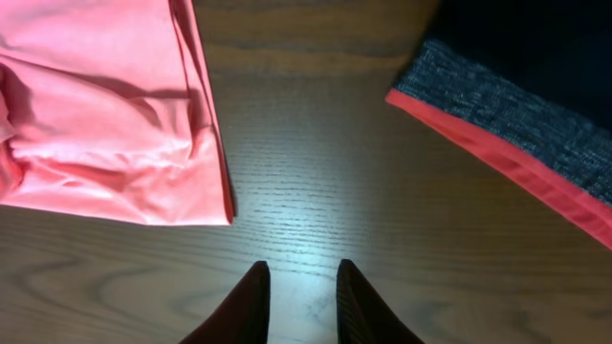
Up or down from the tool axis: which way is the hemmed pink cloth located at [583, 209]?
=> It's down in the gripper's frame.
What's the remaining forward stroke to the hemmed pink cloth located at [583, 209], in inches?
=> Roughly 4.2 in ahead of the tips.
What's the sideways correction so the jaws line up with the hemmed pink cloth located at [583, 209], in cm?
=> 18.9 cm to the right, more or less.
